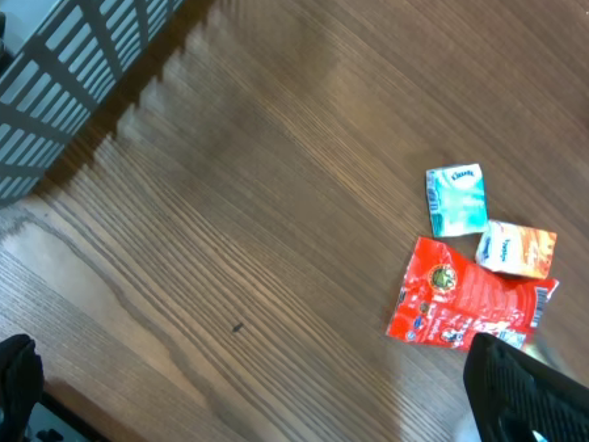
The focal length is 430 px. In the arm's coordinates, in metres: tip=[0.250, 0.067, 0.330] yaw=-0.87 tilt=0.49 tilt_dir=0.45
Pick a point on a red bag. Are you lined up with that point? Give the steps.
Red bag: at (461, 302)
Going straight down, the gripper lands at: (209, 244)
Gap right in the picture ≈ 0.269 m
Gap up in the picture ≈ -0.062 m
Picture right, in the arm's axes = (cos(yaw), sin(yaw)) = (cos(-0.87), sin(-0.87)) = (0.645, -0.764)
Picture up, in the arm's axes = (-sin(yaw), cos(yaw)) = (0.764, 0.645)
Move = gap right × picture right + gap up × picture up = 0.269 × (0.645, -0.764) + (-0.062) × (0.764, 0.645) = (0.126, -0.246) m
Target = tip + move = (0.250, 0.067) + (0.126, -0.246) = (0.376, -0.179) m
Length of the move = √(0.126² + (-0.246)²) = 0.276 m
Lined up (within 0.02 m)? 0.276 ≥ 0.02, so no
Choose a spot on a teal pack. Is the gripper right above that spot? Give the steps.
Teal pack: at (455, 181)
Going straight down, the gripper lands at: (209, 244)
Gap right in the picture ≈ 0.250 m
Gap up in the picture ≈ 0.067 m
Picture right, in the arm's axes = (cos(yaw), sin(yaw)) = (cos(-0.87), sin(-0.87)) = (0.645, -0.764)
Picture up, in the arm's axes = (-sin(yaw), cos(yaw)) = (0.764, 0.645)
Move = gap right × picture right + gap up × picture up = 0.250 × (0.645, -0.764) + 0.067 × (0.764, 0.645) = (0.212, -0.148) m
Target = tip + move = (0.250, 0.067) + (0.212, -0.148) = (0.462, -0.081) m
Length of the move = √(0.212² + (-0.148)²) = 0.259 m
Lined up (within 0.02 m)? 0.259 ≥ 0.02, so no
